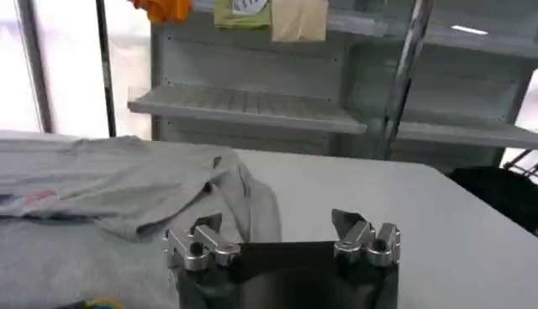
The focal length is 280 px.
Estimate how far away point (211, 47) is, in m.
1.29
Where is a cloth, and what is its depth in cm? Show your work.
Pixel: (298, 15)
Edges: (272, 20), (326, 20)
Apparent span = 326 − 272 = 54 px
Physical span ≈ 18.5 cm
Distance = focal length × physical span ÷ apparent span = 280 × 18.5 ÷ 54 = 95.9 cm
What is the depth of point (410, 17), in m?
0.87
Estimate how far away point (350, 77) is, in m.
1.35
